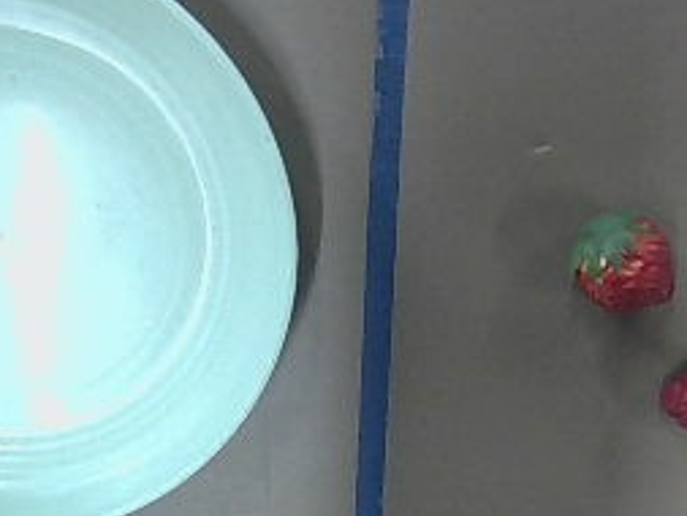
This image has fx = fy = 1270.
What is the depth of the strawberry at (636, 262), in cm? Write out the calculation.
Real size ~ 3.0 cm
Endpoints: (574, 262), (672, 262)
Apparent size = 672 - 574 = 98 px
Distance from the camera = focal length * real size / apparent size = 1270 * 3.0 / 98 = 38.9 cm
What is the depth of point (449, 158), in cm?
41.7
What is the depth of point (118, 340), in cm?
42.9
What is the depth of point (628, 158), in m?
0.417
